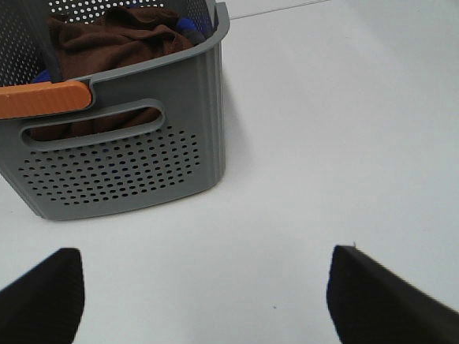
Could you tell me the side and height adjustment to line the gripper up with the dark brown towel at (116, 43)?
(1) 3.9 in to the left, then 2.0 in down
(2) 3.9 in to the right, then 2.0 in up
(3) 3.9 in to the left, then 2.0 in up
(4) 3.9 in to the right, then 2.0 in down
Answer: (3)
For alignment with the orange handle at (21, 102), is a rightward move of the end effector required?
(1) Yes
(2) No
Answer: (2)
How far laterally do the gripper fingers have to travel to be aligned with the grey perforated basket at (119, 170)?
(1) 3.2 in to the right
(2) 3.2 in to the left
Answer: (2)
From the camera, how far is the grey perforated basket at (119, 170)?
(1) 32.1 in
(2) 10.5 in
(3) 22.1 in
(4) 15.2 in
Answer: (4)
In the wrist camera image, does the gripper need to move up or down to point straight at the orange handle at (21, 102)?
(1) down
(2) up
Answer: (2)
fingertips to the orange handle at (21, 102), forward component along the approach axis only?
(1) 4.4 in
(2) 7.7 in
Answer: (2)
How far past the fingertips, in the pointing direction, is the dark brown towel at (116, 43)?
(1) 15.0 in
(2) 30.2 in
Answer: (1)
